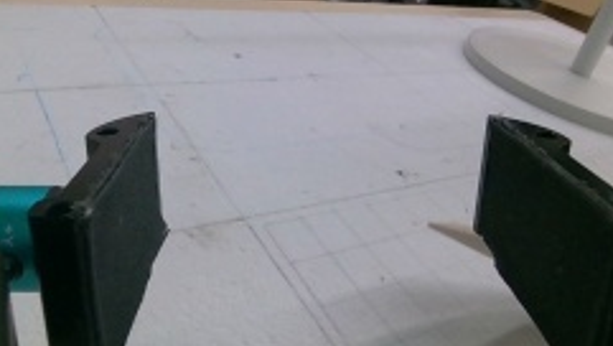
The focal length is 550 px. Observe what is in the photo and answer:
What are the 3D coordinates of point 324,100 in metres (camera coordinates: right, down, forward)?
(0.011, -0.049, 0.368)

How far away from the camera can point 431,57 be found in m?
0.497

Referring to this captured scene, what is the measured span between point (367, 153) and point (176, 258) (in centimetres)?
14.3

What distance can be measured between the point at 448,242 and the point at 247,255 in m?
0.101

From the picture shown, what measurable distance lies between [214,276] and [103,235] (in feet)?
0.479

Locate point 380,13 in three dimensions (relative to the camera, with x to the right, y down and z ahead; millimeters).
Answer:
(77, -168, 576)

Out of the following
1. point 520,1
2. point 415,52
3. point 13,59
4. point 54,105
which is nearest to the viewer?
point 54,105

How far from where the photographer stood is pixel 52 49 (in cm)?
33.6

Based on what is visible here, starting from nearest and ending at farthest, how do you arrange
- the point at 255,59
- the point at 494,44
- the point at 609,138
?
the point at 255,59, the point at 609,138, the point at 494,44

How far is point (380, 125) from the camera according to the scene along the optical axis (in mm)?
357

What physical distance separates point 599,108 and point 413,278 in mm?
291

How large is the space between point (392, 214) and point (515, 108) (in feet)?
0.694

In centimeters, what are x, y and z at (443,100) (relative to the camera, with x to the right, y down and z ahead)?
(10.2, -5.5, 41.7)

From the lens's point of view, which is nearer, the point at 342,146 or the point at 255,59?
the point at 342,146

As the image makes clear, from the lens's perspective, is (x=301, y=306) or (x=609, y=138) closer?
(x=301, y=306)

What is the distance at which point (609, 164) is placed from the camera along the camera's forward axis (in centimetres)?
39.2

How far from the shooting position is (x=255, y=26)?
1.490 feet

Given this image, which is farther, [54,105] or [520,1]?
[520,1]

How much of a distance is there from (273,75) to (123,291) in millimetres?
313

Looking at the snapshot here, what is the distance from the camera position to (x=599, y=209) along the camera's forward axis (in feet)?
0.249

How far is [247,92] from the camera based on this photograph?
1.149ft

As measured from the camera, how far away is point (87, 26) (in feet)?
1.242

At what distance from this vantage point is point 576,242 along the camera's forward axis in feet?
0.265
